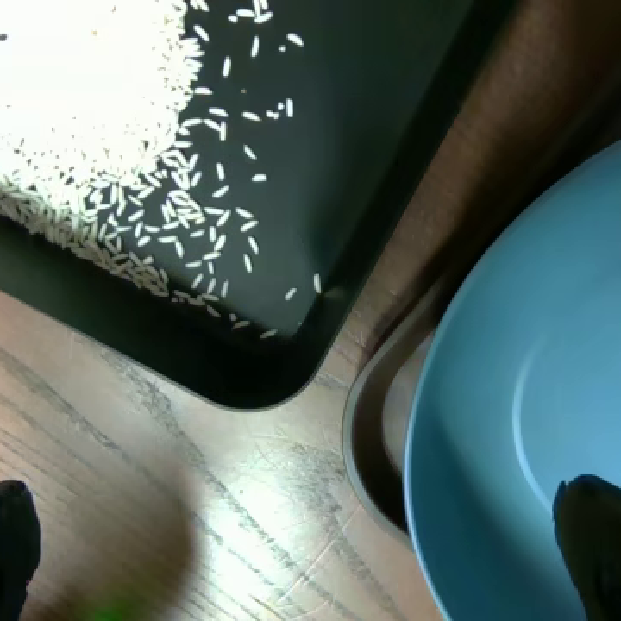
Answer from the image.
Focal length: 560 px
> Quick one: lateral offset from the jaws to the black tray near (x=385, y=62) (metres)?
right 0.031m
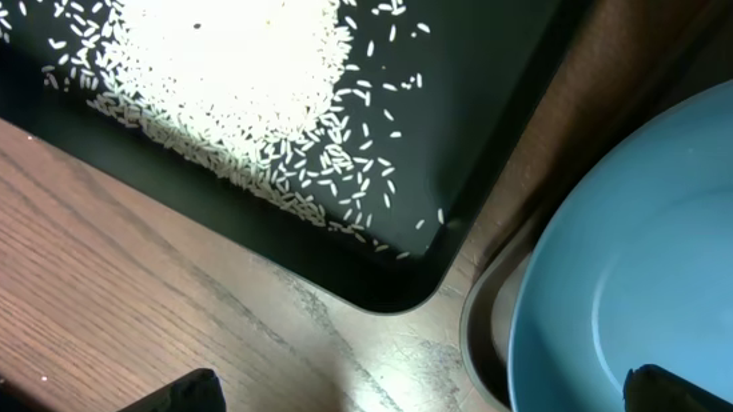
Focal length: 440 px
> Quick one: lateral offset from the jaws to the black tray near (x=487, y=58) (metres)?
right 0.029m
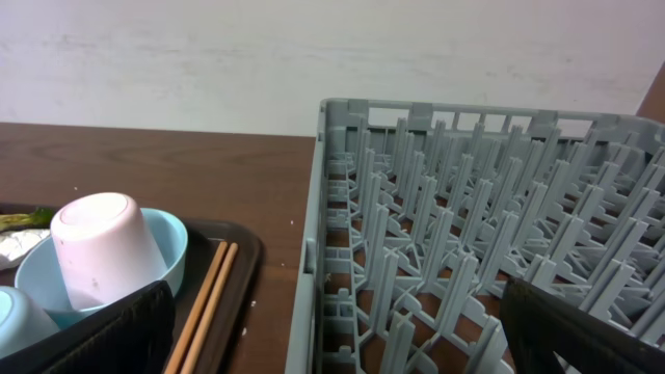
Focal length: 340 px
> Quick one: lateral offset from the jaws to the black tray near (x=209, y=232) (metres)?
left 0.133m
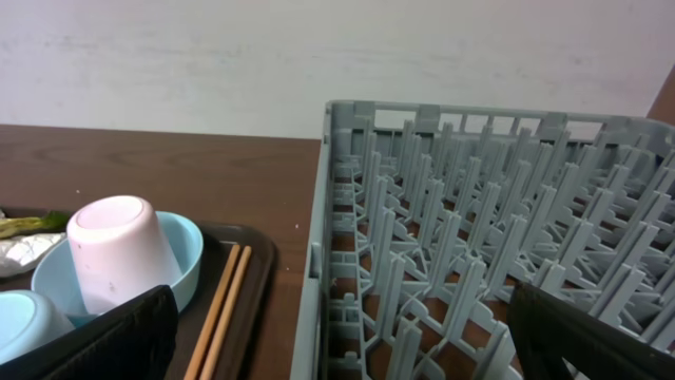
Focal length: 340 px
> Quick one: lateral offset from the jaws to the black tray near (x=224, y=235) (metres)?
left 0.120m
